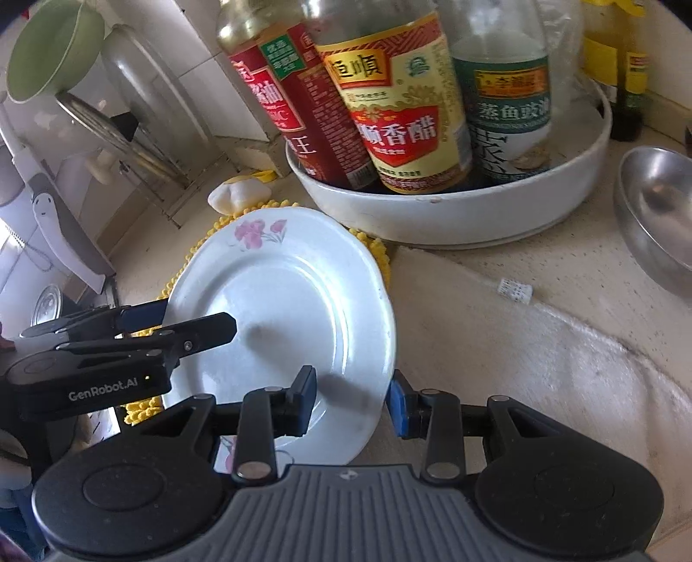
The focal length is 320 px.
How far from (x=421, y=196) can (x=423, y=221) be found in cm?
1.9

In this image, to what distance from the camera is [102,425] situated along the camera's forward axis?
0.249 m

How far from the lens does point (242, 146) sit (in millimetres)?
360

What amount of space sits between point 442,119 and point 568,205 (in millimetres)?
101

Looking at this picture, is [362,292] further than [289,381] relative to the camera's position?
No

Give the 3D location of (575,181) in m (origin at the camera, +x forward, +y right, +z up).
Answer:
(0.150, 0.139, 0.073)

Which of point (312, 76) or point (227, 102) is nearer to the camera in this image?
point (312, 76)

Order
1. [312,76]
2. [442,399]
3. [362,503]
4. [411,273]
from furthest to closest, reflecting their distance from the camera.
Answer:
[411,273], [312,76], [442,399], [362,503]

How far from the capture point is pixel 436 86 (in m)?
0.124

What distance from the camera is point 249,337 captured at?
0.174m

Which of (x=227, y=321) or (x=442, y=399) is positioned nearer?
(x=442, y=399)

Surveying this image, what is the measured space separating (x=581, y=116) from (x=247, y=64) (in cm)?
23.5

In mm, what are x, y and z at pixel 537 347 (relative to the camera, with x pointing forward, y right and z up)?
(147, 100, -24)

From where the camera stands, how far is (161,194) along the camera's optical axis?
0.505 metres

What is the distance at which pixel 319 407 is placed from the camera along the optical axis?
0.137 meters

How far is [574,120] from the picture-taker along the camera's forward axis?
0.168 metres

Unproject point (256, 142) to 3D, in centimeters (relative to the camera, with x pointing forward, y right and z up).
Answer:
(34.6, -11.0, 19.2)

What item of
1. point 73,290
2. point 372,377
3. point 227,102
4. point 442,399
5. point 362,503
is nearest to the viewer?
point 362,503

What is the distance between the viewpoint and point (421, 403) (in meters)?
0.097

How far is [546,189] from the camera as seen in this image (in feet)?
0.490

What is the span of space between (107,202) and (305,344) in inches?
20.75

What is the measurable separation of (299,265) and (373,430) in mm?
89

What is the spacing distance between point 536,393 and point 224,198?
1.011ft
